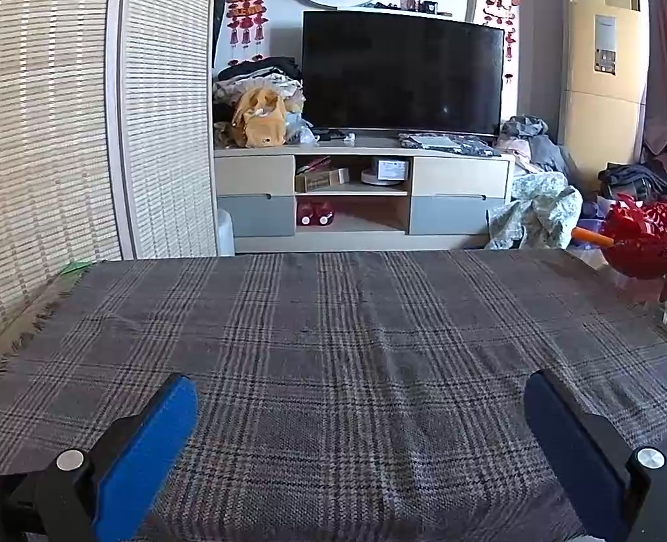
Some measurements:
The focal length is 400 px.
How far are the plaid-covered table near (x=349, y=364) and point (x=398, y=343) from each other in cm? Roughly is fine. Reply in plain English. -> Somewhere around 7 cm.
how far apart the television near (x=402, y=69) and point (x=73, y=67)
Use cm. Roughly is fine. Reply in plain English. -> It's about 164 cm.
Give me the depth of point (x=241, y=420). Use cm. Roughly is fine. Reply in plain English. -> Maybe 36 cm.
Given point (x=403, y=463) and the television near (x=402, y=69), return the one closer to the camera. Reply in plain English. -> Point (x=403, y=463), I think.
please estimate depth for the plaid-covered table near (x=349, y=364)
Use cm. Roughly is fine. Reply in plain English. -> Depth: 44 cm.
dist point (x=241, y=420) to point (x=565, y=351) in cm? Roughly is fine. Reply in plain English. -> Looks like 39 cm.
